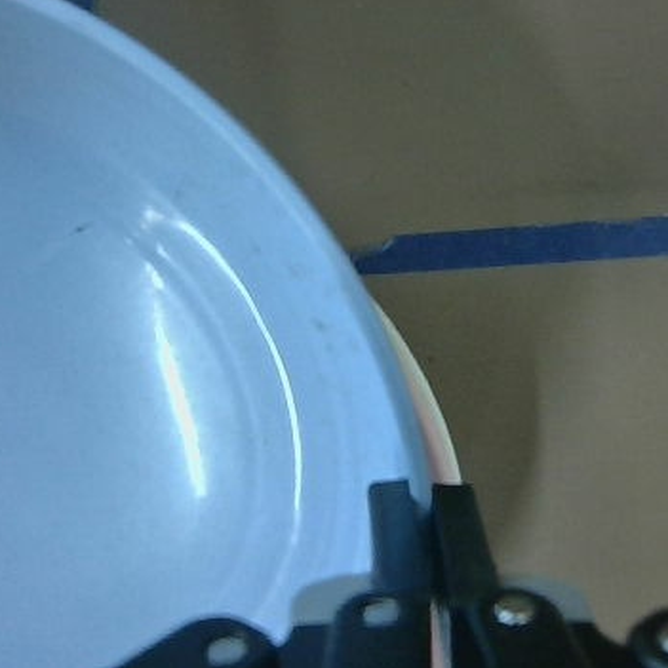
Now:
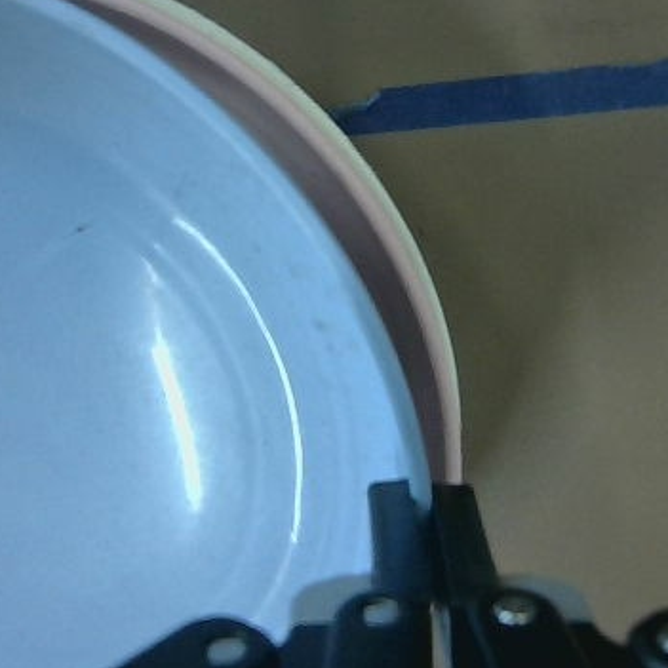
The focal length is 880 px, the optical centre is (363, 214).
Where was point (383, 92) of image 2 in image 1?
[397, 238]
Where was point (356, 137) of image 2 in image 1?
[372, 276]
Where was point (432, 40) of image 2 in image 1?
[441, 195]
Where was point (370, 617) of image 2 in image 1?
on the gripper
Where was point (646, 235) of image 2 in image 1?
[629, 367]
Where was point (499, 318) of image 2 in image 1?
[498, 437]
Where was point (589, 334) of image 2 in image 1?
[578, 452]
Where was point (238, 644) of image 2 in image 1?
on the gripper
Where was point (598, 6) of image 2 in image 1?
[587, 171]
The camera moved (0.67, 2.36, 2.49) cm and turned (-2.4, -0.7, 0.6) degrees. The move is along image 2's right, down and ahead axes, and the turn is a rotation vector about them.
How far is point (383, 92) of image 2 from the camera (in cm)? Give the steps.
In image 1: (397, 238)
Lens distortion: small
Corrected for the turn = (397, 238) rotated by (2.4, 0.7, -0.6) degrees = (408, 201)
Shift in y = 201 - 92 = 109 px
Pixels from centre = 201 - 214 = -13 px
Depth = (focal length * move down - pixels from centre * move ahead) / shift = (880 * 2.36 - (-13) * 2.49) / 109 = (2076.8 - (-32.37)) / 109 = 2109.17 / 109 = 19.4 cm
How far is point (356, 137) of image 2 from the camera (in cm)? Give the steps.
In image 1: (372, 276)
Lens distortion: small
Corrected for the turn = (372, 276) rotated by (2.4, 0.7, -0.6) degrees = (383, 239)
Shift in y = 239 - 137 = 102 px
Pixels from centre = 239 - 214 = 25 px
Depth = (focal length * move down - pixels from centre * move ahead) / shift = (880 * 2.36 - 25 * 2.49) / 102 = (2076.8 - 62.25) / 102 = 2014.55 / 102 = 19.8 cm
